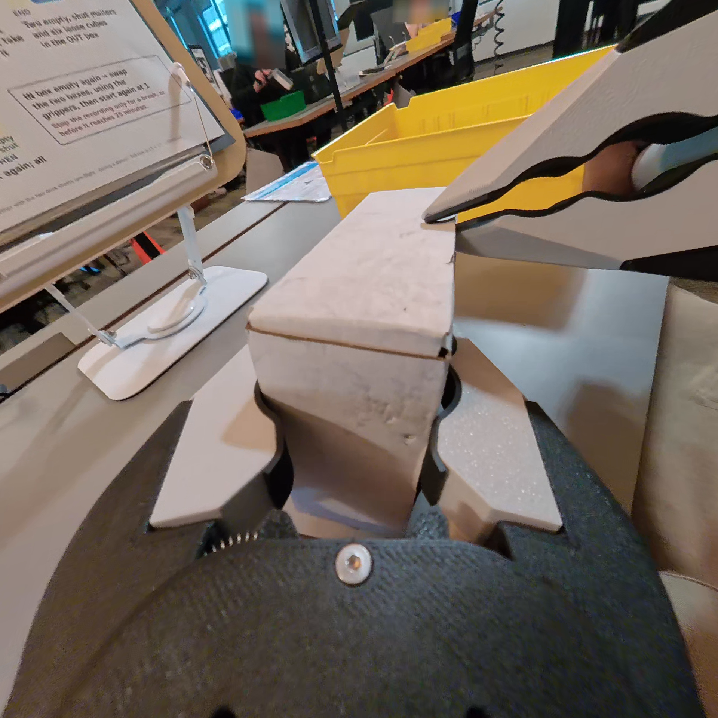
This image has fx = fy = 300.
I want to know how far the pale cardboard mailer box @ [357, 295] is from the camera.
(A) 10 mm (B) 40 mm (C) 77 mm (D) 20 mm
C
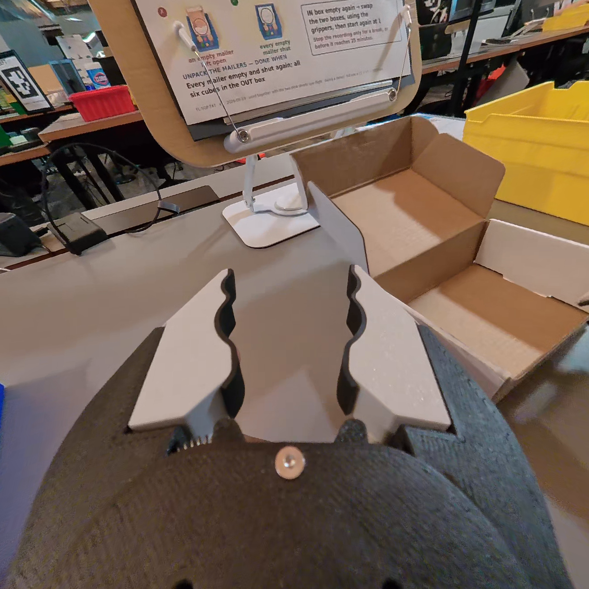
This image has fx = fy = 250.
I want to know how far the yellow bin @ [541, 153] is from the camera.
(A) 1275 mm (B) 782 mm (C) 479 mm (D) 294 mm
D
